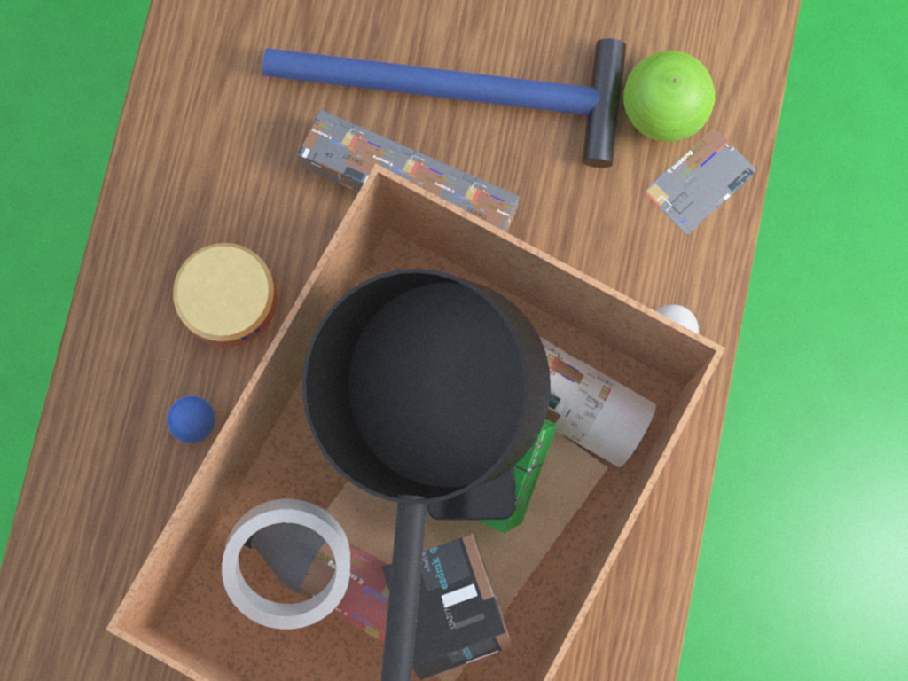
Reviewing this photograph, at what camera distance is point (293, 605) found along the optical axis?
121.9 cm

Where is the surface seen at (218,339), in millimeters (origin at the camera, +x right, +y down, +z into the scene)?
(-197, -1, 1318)

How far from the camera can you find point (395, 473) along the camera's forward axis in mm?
1222

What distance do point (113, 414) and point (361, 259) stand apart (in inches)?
9.84

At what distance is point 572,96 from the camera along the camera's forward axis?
136.4cm

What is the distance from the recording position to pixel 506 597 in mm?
1276

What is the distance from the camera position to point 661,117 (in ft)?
4.34

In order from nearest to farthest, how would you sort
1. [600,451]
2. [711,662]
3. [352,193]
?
[600,451] → [352,193] → [711,662]

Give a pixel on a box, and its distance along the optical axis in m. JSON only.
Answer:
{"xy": [363, 148], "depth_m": 1.343}

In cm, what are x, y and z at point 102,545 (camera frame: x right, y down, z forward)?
(-29.5, 17.2, 131.8)

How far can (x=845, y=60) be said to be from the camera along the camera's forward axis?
7.582 ft

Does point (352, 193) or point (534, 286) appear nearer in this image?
point (534, 286)

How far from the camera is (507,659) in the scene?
129.7cm

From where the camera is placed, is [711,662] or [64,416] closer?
[64,416]

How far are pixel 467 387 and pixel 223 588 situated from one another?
280mm

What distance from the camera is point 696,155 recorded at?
4.525 ft

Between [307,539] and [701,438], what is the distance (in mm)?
348

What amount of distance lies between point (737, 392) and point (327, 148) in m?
1.04
